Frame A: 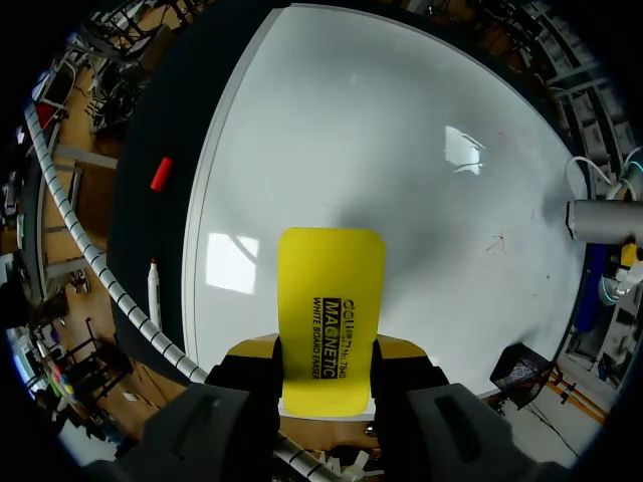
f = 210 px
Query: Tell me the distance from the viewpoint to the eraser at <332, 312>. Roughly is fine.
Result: ~9 cm
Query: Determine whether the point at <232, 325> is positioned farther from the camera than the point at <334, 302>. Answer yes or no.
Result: yes
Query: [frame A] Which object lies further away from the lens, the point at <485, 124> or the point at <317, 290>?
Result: the point at <485, 124>
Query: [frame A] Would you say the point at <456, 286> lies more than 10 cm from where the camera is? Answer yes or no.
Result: yes
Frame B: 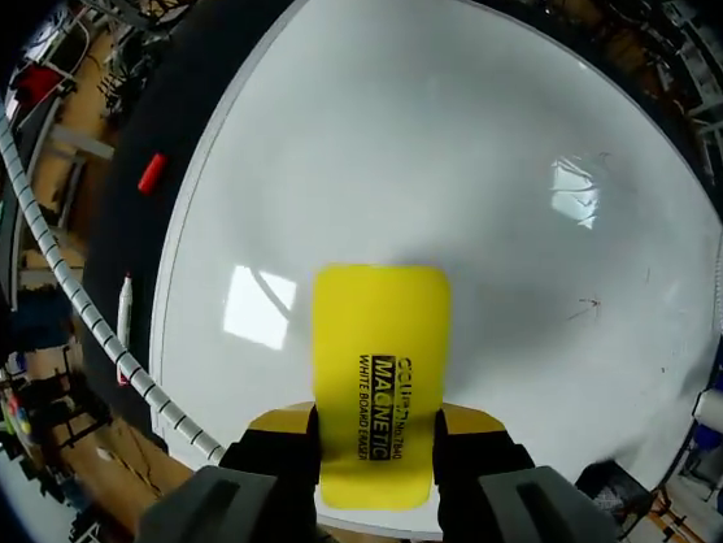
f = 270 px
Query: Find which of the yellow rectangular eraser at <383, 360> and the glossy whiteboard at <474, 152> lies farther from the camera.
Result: the glossy whiteboard
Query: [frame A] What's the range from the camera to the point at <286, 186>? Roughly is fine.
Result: ~19 cm
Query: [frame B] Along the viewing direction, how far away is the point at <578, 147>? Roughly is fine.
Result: ~17 cm
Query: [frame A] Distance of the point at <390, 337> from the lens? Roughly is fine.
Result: ~9 cm
